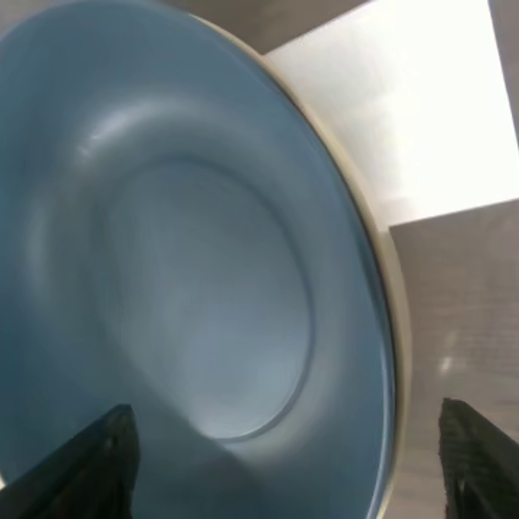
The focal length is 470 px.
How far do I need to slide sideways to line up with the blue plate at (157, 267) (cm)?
Roughly 5.3 cm left for the blue plate.
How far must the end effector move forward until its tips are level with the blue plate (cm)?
11.2 cm from the fingertips.
